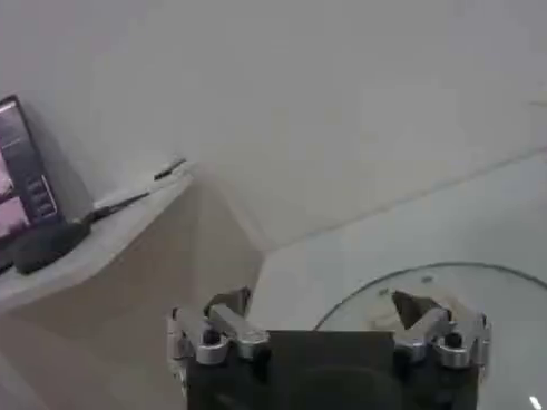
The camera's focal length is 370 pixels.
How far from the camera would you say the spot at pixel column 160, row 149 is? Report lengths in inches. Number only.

27.4

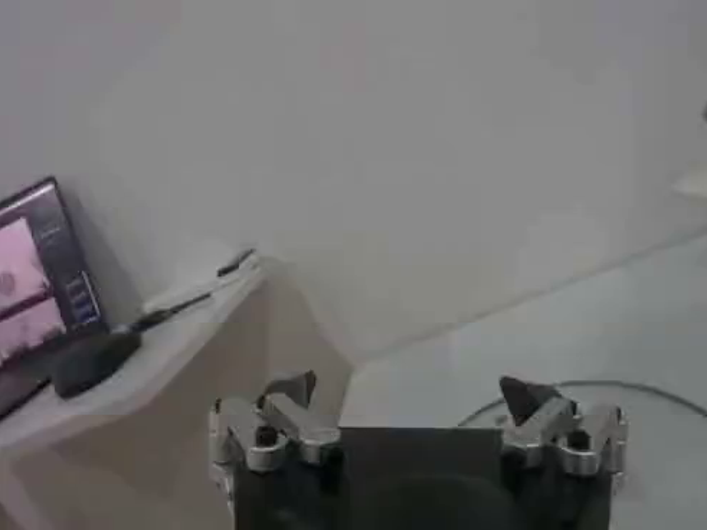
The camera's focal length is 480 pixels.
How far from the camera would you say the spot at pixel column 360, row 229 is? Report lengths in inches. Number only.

27.2

